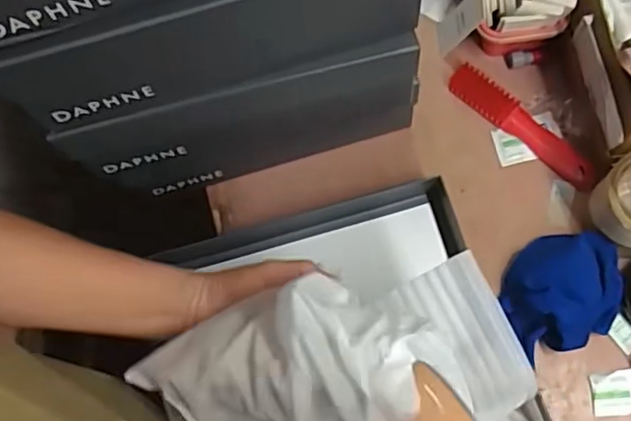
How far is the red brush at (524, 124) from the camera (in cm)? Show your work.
Edges: (451, 72), (593, 182)
Real size parallel to the image plane: about 19.6 cm
Size in pixels = sqrt((593 - 451)^2 + (182 - 72)^2) = 180 px
Focal length: about 620 px
Distance from the camera = focal length * real size / size in pixels = 620 * 19.6 / 180 = 67.5 cm
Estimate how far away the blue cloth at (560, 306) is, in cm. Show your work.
Edges: (503, 312), (620, 271)
Real size parallel to the image plane: about 12.2 cm
Size in pixels = sqrt((620 - 503)^2 + (312 - 271)^2) = 124 px
Distance from the camera = focal length * real size / size in pixels = 620 * 12.2 / 124 = 61.0 cm
